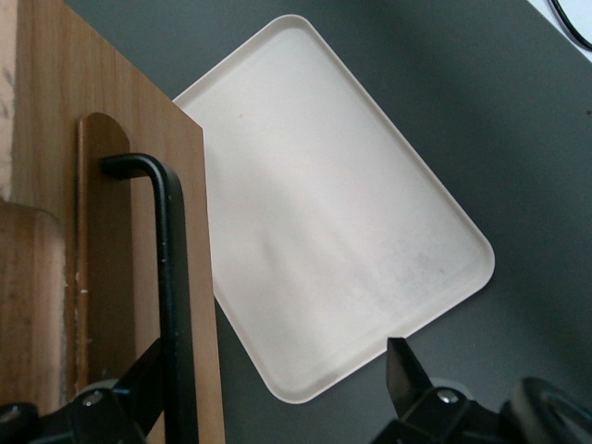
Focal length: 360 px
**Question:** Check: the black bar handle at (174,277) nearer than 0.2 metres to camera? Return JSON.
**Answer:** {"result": true}

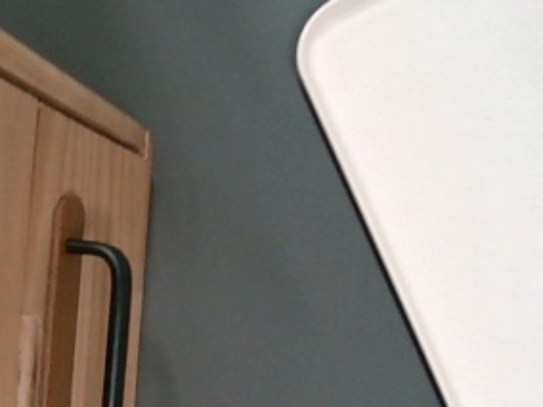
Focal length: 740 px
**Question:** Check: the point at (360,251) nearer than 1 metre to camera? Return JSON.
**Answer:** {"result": true}

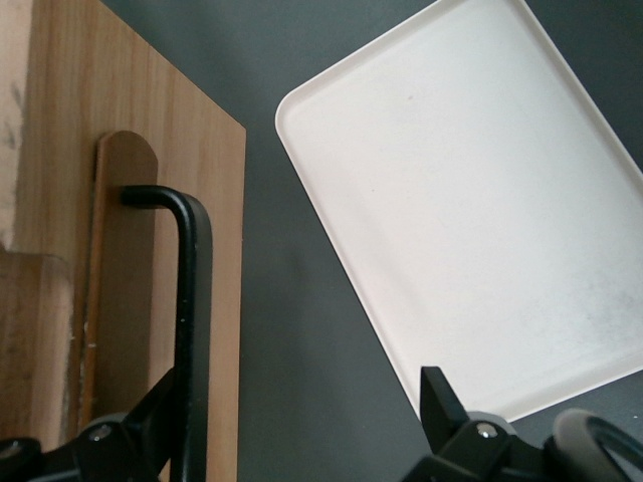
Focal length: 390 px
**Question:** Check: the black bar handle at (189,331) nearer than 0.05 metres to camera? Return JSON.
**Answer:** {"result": false}

